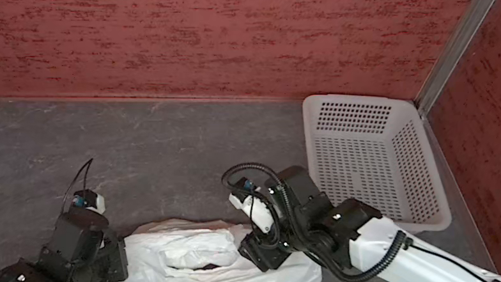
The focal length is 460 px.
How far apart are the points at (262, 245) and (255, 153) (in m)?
0.409
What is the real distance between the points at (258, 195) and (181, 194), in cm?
32.2
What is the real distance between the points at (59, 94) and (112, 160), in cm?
28.7
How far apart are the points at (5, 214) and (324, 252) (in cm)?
70.4
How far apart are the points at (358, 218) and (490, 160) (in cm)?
62.5
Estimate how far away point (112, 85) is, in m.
1.244
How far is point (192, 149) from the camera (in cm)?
114.5
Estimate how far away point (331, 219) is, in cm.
61.4
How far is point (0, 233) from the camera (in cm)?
98.8
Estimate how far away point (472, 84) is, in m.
1.085
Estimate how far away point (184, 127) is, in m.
1.193
